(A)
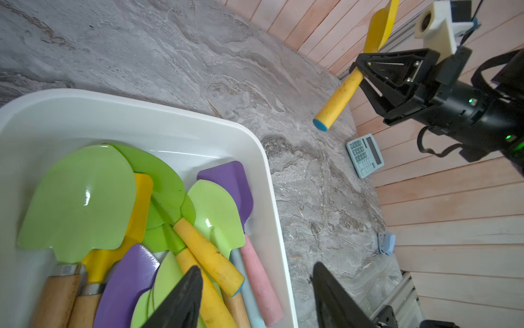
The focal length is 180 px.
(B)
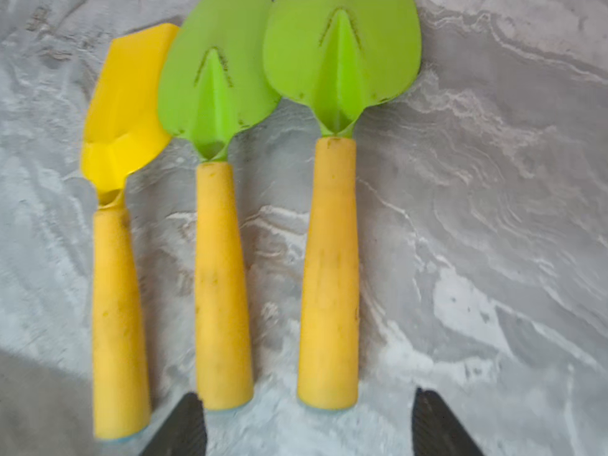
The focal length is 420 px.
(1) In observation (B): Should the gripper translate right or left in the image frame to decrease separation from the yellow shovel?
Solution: left
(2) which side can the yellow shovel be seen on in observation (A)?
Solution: right
